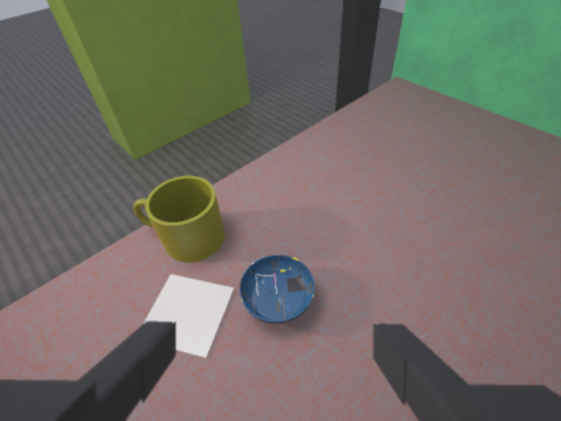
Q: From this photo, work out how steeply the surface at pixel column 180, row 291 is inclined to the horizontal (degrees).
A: About 0 deg
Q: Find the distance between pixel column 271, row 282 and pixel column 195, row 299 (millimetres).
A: About 103 millimeters
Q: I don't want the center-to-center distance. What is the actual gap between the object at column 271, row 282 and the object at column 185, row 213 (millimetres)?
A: About 75 millimeters
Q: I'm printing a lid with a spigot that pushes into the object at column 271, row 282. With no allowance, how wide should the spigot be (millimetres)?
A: About 93 millimeters
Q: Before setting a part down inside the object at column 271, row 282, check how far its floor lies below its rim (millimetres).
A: About 25 millimeters
